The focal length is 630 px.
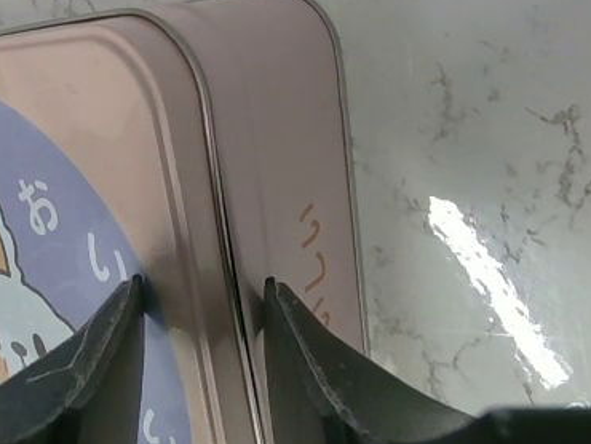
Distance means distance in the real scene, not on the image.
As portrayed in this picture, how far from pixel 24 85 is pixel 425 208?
110 mm

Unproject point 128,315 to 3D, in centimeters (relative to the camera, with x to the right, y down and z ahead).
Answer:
(-3.3, 1.8, 12.0)

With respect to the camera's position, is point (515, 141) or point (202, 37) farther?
point (515, 141)

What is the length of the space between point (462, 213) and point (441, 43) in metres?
0.04

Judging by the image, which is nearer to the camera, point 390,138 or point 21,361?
point 390,138

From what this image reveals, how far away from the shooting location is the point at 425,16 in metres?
0.16

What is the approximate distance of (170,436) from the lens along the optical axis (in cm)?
15.9

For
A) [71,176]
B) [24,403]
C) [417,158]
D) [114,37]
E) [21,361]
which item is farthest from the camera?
[21,361]

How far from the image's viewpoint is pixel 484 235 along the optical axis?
6.75 inches

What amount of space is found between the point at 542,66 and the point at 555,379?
8.3 centimetres

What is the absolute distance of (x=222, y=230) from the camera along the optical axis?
0.14 m

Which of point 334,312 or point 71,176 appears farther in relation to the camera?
point 334,312

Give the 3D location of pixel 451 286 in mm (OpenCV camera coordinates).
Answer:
(43, 18, 182)

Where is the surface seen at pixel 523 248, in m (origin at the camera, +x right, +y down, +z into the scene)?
(0.057, 0.007, 0.168)

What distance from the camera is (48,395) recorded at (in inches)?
3.15

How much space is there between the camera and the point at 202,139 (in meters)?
0.13

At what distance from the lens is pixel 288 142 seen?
157 millimetres

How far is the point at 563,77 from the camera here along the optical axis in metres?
0.15

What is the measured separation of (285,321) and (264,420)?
0.05 metres

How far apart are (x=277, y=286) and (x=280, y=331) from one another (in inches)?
0.88

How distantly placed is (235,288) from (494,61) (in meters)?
0.08

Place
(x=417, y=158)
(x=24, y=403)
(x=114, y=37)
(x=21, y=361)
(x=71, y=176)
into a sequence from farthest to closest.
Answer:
(x=21, y=361) > (x=417, y=158) > (x=71, y=176) > (x=114, y=37) > (x=24, y=403)

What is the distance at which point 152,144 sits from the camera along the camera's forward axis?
0.409 ft
